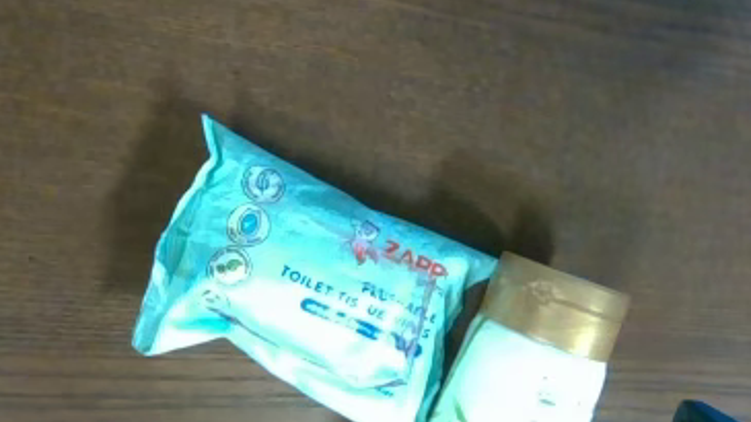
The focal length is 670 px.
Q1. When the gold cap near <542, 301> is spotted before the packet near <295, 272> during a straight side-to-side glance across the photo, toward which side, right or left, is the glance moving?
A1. Left

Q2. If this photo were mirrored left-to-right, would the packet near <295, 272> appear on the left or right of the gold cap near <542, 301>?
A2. Right

